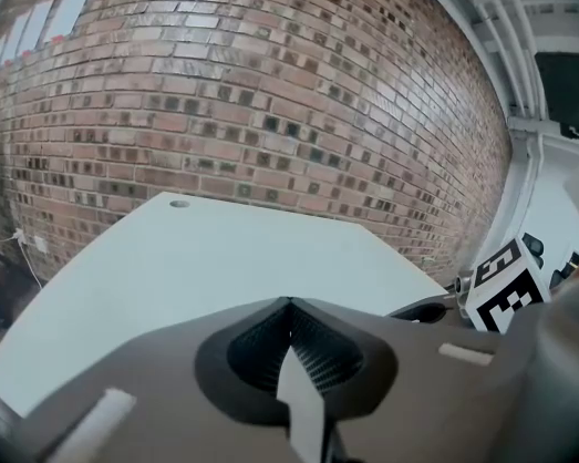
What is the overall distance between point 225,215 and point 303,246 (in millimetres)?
231

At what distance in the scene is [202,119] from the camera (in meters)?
0.408

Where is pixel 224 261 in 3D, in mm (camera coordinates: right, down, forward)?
(-111, 53, 273)

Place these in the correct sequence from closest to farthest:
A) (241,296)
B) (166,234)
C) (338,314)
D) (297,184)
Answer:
(338,314) < (241,296) < (166,234) < (297,184)

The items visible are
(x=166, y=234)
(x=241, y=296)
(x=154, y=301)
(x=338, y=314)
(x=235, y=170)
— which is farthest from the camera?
(x=235, y=170)

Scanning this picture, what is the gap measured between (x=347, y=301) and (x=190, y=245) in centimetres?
29.3

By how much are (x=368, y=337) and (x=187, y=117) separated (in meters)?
0.617

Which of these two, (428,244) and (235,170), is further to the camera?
(428,244)

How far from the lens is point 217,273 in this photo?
9.68 inches

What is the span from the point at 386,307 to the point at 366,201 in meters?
0.548

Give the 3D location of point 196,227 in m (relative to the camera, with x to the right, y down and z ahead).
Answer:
(-0.206, -0.006, 0.342)

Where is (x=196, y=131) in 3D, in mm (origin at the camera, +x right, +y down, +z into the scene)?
(-290, -306, 421)

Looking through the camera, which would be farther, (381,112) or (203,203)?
(381,112)

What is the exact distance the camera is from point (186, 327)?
0.068 metres

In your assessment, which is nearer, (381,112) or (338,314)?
(338,314)

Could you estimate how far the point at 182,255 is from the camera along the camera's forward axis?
0.253 m

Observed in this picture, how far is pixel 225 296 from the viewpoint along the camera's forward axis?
0.212 metres

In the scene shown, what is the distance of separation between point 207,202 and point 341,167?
50.3 cm

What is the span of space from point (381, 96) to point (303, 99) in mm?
346

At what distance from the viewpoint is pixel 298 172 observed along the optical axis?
22.42 inches

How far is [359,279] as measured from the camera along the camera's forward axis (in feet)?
1.088

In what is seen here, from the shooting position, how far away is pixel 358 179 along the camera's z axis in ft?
2.121

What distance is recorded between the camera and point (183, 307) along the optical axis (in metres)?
0.175
